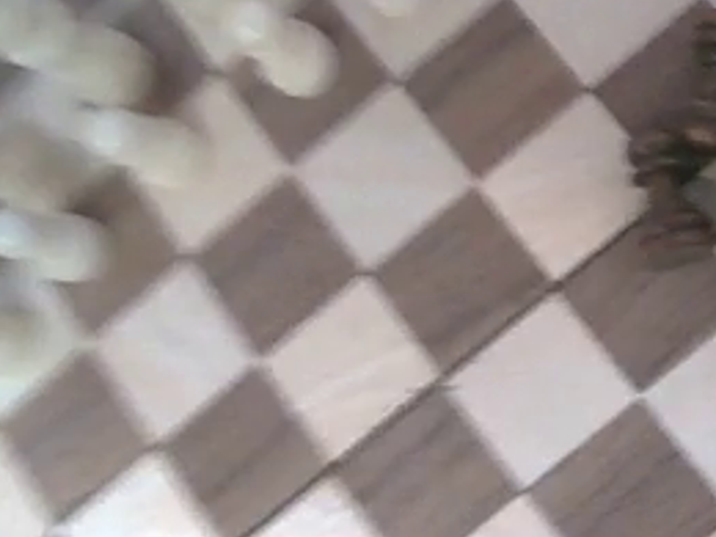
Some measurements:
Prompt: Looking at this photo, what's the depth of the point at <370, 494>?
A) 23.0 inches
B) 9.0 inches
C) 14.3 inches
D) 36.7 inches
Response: B

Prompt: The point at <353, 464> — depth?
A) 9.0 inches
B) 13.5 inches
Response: A

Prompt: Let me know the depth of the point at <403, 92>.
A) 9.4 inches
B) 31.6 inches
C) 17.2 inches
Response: A

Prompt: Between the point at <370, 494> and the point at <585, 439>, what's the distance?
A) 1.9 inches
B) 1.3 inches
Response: A

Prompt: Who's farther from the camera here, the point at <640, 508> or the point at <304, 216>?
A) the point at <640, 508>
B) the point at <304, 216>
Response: B

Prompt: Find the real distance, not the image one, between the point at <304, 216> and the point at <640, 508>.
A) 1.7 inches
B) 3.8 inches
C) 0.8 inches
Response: B

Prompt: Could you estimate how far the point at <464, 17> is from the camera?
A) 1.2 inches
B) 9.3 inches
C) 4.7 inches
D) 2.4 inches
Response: B

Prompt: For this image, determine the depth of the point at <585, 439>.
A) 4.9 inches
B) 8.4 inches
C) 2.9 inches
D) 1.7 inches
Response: B

